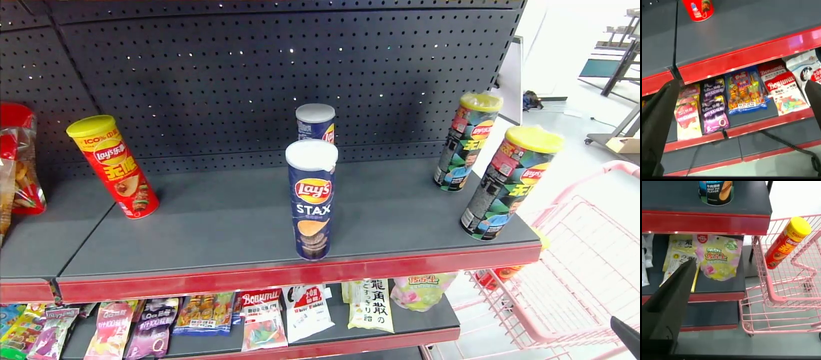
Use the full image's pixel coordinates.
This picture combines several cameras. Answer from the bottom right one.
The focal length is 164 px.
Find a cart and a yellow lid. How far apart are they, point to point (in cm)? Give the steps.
Cart: at (772, 298), depth ≈ 45.2 cm
Yellow lid: at (799, 226), depth ≈ 46.4 cm
Offset across the image ≈ 21.6 cm
Depth offset = 46.4 - 45.2 = 1.2 cm
Total distance = sqrt(offset across the image^2 + depth offset^2) = sqrt(21.6^2 + 1.2^2) = 21.6 cm
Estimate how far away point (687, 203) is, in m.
0.29
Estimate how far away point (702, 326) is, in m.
0.98
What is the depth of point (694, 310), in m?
1.01
